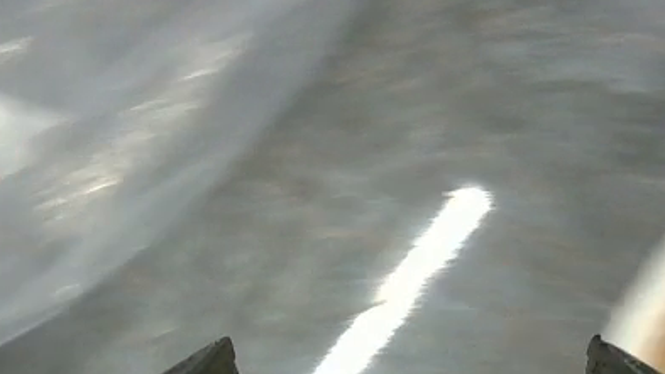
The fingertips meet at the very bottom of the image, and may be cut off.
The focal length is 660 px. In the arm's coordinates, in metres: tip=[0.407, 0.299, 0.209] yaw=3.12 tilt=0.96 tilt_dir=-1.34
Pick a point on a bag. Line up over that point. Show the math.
Bag: at (100, 80)
Where the gripper would land: (545, 328)
Offset right in the image ≈ -0.281 m
Offset up in the image ≈ 0.159 m
Image right, in the arm's axes = (cos(yaw), sin(yaw)) = (cos(3.12), sin(3.12)) = (-1.000, 0.022)
Image up, in the arm's axes = (-sin(yaw), cos(yaw)) = (-0.022, -1.000)
Move = offset right × image right + offset up × image up = -0.281 × (-1.000, 0.022) + 0.159 × (-0.022, -1.000) = (0.278, -0.165) m
Target = tip + move = (0.407, 0.299) + (0.278, -0.165) = (0.685, 0.134) m
Distance to move = √(0.278² + (-0.165)²) = 0.323 m
Lined up to begin with (within 0.02 m)? 0.323 ≥ 0.02, so no
